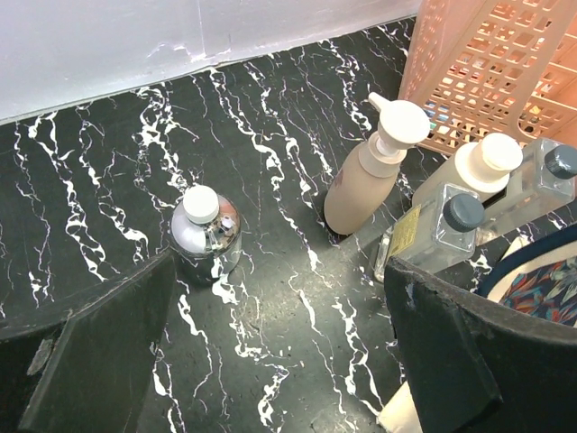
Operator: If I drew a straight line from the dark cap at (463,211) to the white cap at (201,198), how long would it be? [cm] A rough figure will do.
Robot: 24 centimeters
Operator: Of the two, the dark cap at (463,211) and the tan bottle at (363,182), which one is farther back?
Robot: The tan bottle
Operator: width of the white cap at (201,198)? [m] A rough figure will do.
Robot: 0.03 meters
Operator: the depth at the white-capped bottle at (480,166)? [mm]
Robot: 395 millimeters
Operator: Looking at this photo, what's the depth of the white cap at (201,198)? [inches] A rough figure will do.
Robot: 12 inches
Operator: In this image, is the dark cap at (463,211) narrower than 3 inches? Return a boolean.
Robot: True
